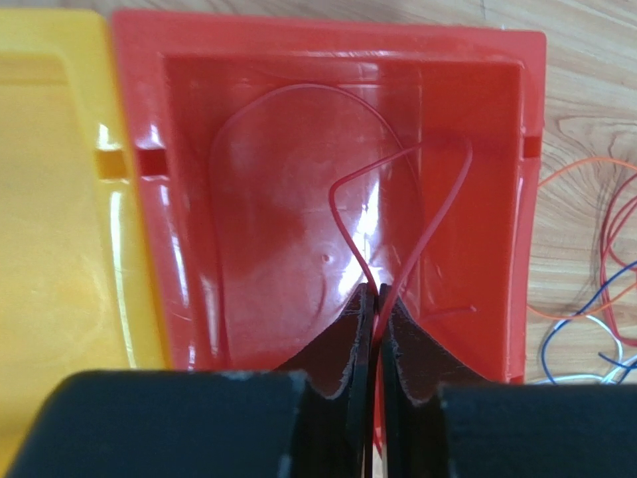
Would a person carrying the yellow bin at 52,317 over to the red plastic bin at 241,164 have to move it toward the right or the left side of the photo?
right
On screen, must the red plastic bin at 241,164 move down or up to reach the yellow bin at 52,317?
down
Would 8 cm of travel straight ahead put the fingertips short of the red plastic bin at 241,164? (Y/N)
N
